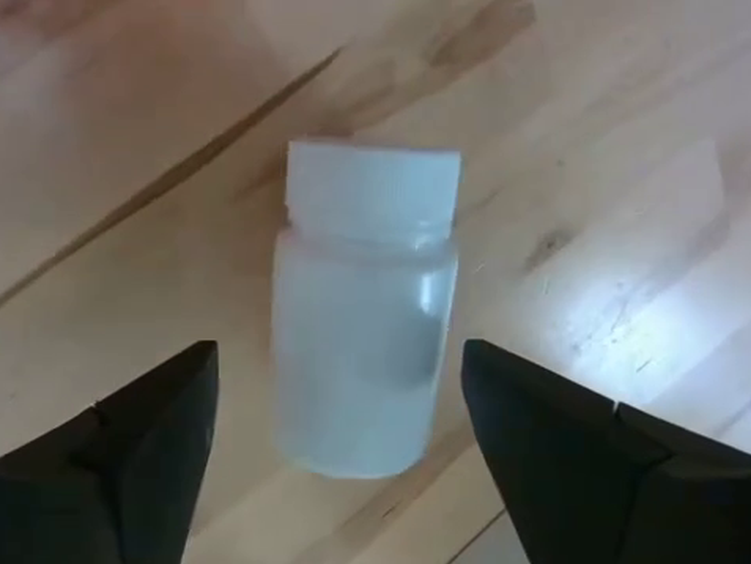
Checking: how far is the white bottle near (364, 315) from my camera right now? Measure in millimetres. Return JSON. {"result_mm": 101}
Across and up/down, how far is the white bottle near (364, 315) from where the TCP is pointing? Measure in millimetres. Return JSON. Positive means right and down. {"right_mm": 1, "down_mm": -14}
